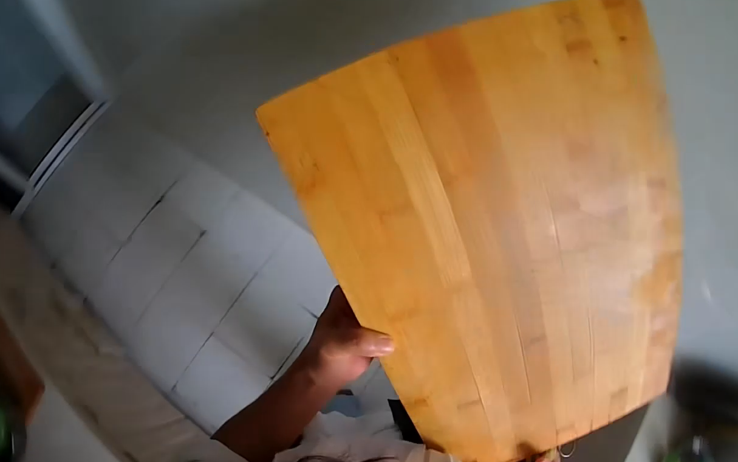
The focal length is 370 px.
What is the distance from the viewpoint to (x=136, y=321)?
1.244 meters

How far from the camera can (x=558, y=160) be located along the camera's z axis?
233 millimetres

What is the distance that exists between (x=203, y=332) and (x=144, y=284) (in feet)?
1.068

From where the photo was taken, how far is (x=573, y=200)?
24.2cm

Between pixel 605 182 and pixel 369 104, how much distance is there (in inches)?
7.12

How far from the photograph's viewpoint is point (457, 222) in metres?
0.250

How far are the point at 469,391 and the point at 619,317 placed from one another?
6.14 inches

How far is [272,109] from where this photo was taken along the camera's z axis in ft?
0.742

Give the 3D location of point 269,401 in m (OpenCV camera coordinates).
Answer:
(-0.099, 0.170, 0.336)

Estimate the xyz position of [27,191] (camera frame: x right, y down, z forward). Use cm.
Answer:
(-173.2, -23.6, 129.2)

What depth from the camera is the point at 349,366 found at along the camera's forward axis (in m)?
0.305

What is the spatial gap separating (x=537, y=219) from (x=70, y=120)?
2091 mm

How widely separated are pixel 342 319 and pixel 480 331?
0.111 meters

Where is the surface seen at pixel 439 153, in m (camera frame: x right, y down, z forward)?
(0.045, -0.050, 0.235)

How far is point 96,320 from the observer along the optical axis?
3.701 ft

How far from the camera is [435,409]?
1.034 ft

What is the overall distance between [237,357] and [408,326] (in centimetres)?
127.5

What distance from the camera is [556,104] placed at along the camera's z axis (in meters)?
0.220

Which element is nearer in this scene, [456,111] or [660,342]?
[456,111]
